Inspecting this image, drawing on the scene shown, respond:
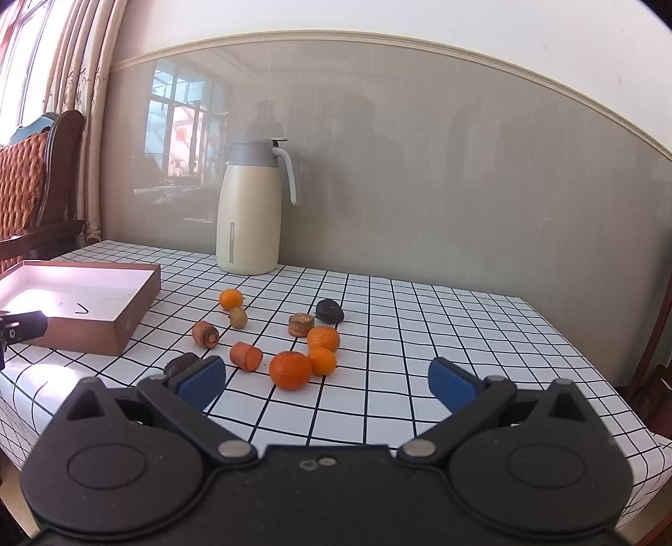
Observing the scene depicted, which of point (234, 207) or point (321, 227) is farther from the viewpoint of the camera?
point (321, 227)

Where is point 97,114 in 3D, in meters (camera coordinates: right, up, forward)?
(-0.693, 0.512, 0.635)

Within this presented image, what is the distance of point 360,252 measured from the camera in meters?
0.714

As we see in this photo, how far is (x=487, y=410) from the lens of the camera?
2.69 inches

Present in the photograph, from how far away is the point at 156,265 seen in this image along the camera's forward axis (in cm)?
47.7

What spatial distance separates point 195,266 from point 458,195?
0.606 meters

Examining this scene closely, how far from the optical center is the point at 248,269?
61.2 cm

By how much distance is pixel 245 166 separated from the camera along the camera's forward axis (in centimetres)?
55.6

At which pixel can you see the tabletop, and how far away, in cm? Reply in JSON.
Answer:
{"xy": [420, 336], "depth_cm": 45.5}

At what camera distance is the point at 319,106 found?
62.5 centimetres

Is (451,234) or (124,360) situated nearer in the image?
(124,360)

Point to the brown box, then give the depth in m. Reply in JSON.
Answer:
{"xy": [139, 310], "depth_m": 0.379}

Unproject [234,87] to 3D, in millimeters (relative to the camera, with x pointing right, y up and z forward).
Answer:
(-230, 483, 629)

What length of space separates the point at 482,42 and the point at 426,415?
818 mm

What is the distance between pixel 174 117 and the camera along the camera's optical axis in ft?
2.188

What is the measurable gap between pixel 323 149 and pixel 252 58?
12.14 inches

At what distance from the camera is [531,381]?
13.44 inches

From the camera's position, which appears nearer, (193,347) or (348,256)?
(193,347)

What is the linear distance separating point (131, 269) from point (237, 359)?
0.305 m
